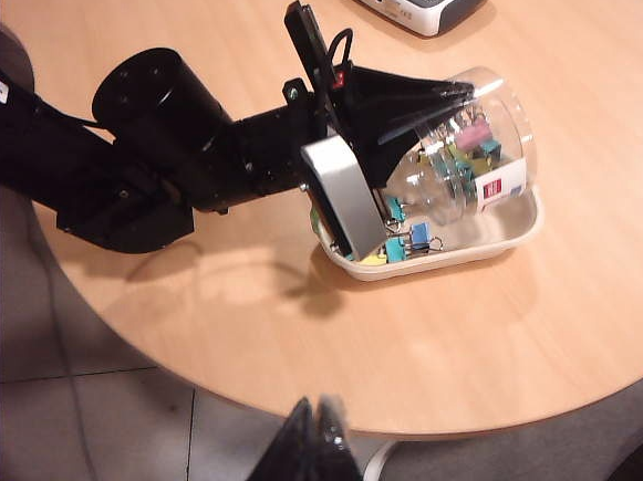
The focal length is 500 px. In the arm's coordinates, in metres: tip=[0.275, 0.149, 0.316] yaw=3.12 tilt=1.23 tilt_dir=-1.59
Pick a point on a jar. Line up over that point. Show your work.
Jar: at (475, 156)
Going straight down, the gripper lands: below the image
Error right in the image ≈ 0.082 m
Error up in the image ≈ 0.211 m
Image right, in the arm's axes = (cos(yaw), sin(yaw)) = (cos(3.12), sin(3.12)) = (-1.000, 0.022)
Image up, in the arm's axes = (-sin(yaw), cos(yaw)) = (-0.022, -1.000)
Move = error right * image right + error up * image up = 0.082 * (-1.000, 0.022) + 0.211 * (-0.022, -1.000) = (-0.087, -0.209) m
New position = tip + move = (0.275, 0.149) + (-0.087, -0.209) = (0.188, -0.060) m
Distance to move = sqrt((-0.087)^2 + (-0.209)^2) = 0.226 m
Already lined up (within 0.02 m)? 0.226 >= 0.02, so no
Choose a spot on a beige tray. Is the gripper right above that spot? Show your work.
Beige tray: at (522, 232)
Going straight down, the gripper lands: below the image
Error right in the image ≈ 0.141 m
Error up in the image ≈ 0.224 m
Image right, in the arm's axes = (cos(yaw), sin(yaw)) = (cos(3.12), sin(3.12)) = (-1.000, 0.022)
Image up, in the arm's axes = (-sin(yaw), cos(yaw)) = (-0.022, -1.000)
Move = error right * image right + error up * image up = 0.141 * (-1.000, 0.022) + 0.224 * (-0.022, -1.000) = (-0.146, -0.221) m
New position = tip + move = (0.275, 0.149) + (-0.146, -0.221) = (0.129, -0.072) m
Distance to move = sqrt((-0.146)^2 + (-0.221)^2) = 0.265 m
Lined up (within 0.02 m)? 0.265 >= 0.02, so no
